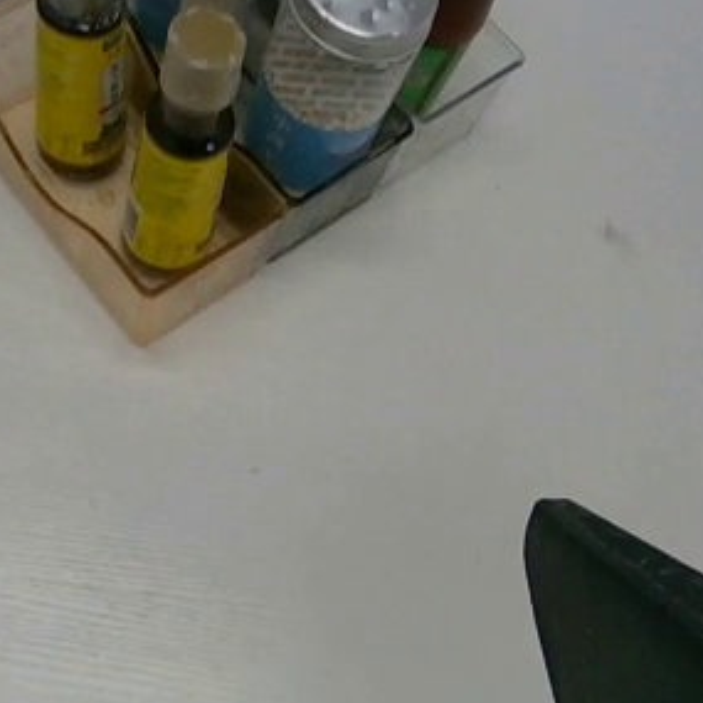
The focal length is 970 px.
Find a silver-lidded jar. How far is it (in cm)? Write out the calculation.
Position in the image: (361, 3)
Edge pixels: (274, 29), (395, 90)
Size in the image = sqrt((395 - 274)^2 + (90 - 29)^2) = 136 px
Physical size: about 5.4 cm
Distance from the camera = focal length * physical size / size in the image = 970 * 5.4 / 136 = 38.5 cm
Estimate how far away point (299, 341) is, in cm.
47.0
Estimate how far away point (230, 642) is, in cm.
41.4
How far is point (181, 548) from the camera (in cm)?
42.4
